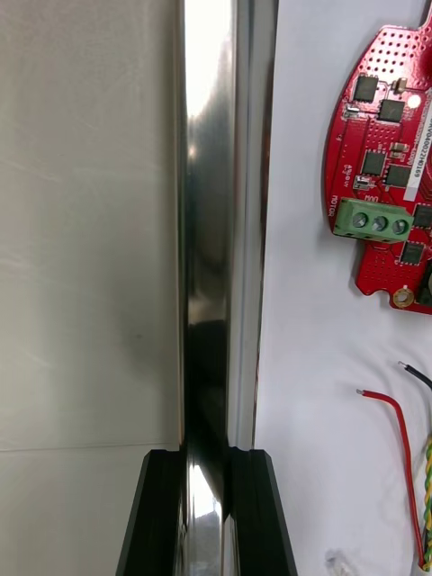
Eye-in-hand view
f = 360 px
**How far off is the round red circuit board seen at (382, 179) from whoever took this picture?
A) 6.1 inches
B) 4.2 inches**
B

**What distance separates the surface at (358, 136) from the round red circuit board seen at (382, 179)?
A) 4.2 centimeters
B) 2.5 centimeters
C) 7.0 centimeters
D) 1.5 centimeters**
D

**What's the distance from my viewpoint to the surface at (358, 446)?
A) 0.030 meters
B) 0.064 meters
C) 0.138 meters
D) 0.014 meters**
C

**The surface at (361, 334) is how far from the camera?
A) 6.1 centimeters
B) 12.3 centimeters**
B

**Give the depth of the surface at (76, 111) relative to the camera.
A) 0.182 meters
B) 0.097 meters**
B

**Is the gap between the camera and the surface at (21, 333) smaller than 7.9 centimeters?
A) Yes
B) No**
B

